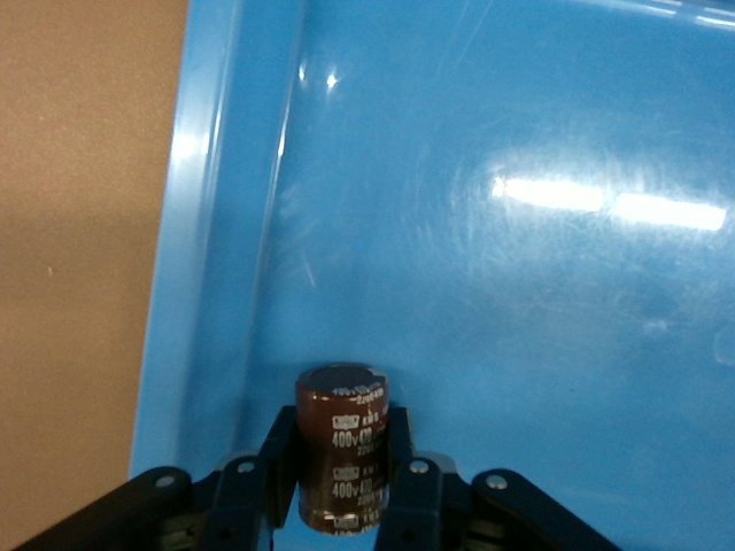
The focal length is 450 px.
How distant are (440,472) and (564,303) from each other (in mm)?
76

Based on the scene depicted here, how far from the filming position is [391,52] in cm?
14.6

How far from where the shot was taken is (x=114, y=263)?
0.512 ft

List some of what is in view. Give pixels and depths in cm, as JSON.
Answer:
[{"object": "tray wall", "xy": [202, 264], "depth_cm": 12.6}, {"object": "brown cylindrical capacitor", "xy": [343, 427], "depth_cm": 13.2}]

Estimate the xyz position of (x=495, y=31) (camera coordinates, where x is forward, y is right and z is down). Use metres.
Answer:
(0.145, 0.041, -0.082)

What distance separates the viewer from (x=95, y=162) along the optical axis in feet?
0.50

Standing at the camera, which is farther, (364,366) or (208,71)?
(364,366)

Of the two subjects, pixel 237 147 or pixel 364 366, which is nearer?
pixel 237 147

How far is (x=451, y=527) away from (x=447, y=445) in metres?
0.06

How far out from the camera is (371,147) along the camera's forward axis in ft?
0.49

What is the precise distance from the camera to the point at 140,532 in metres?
0.10

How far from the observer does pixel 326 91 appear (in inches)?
5.78

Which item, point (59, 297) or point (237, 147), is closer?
point (237, 147)

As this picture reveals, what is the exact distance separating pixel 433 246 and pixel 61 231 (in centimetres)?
13.0

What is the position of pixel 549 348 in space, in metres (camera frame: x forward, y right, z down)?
(0.158, 0.063, 0.024)

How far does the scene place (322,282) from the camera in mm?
155

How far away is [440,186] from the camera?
151mm
